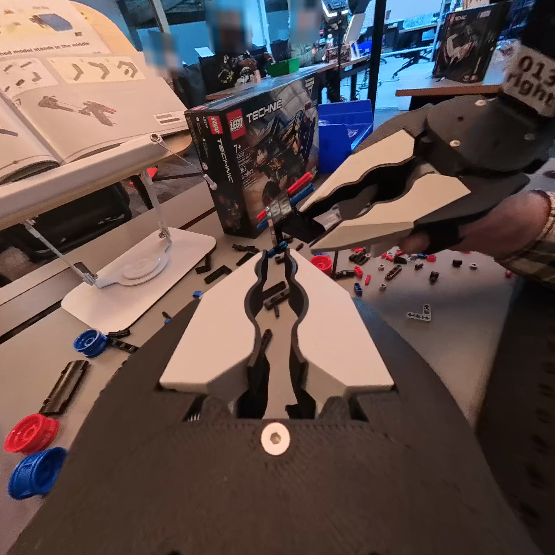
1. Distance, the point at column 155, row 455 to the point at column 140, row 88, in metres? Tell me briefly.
I'd say 0.423m.
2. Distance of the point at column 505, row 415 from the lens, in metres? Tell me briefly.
About 0.169m.
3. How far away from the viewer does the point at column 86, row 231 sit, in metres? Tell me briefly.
Estimated at 1.218m.
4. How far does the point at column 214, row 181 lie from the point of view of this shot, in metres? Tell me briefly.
Looks like 0.363m.
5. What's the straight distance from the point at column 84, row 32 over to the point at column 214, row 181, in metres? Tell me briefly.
That's roughly 0.233m.
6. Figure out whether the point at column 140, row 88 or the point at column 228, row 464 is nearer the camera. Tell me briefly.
The point at column 228, row 464 is nearer the lens.
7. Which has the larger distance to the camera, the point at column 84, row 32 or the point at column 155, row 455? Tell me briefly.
I'd go with the point at column 84, row 32.
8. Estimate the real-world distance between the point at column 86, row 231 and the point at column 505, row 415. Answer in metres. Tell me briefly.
Close to 1.603m.
